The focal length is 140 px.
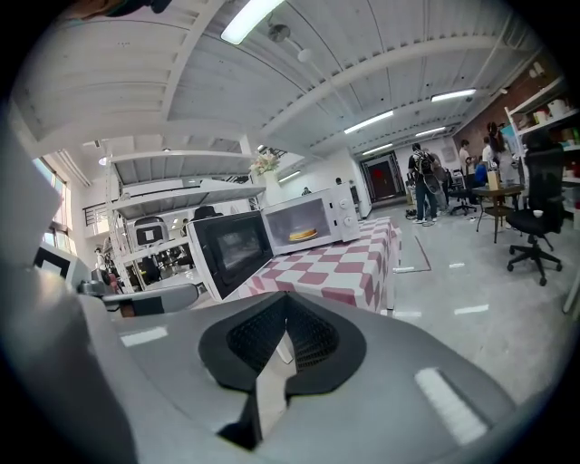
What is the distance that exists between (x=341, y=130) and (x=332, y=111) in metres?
1.116

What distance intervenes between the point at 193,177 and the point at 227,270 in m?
1.932

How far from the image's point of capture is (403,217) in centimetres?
315.4

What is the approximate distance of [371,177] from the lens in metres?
4.822

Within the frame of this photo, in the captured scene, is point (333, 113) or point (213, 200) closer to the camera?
point (213, 200)

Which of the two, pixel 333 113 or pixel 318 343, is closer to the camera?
pixel 318 343

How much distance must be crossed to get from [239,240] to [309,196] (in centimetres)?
34.3

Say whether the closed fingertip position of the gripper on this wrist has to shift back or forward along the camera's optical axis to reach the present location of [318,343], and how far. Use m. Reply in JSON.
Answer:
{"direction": "back", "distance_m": 0.041}

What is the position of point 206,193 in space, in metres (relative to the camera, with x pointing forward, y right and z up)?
(1.356, -0.924, 0.356)

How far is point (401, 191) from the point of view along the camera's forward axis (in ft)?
14.756

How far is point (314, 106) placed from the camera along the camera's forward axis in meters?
2.221

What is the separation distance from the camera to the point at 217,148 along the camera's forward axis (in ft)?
9.269

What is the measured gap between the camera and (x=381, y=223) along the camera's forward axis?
706 mm

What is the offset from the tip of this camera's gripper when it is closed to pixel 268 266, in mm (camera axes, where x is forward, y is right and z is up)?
(473, -86, -127)

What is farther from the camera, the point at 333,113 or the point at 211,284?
the point at 333,113

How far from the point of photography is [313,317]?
7.3 cm

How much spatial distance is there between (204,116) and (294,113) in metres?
1.600

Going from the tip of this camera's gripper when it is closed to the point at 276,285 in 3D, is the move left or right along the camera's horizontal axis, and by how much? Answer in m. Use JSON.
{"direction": "left", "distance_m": 0.037}

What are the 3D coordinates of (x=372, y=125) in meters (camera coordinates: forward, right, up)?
(3.191, 2.485, 3.005)

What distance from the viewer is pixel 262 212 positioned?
2.111 ft

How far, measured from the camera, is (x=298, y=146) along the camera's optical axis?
3.736 meters

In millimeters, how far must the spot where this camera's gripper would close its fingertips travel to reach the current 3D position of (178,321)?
75

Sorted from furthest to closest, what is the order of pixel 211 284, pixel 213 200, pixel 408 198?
pixel 408 198
pixel 213 200
pixel 211 284

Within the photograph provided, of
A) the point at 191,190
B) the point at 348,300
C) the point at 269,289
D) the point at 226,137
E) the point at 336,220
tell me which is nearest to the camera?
the point at 348,300

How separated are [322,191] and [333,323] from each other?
56.3 centimetres

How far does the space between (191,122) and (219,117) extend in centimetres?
50.8

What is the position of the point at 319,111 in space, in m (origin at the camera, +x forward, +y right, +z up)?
(2.418, 0.635, 2.451)
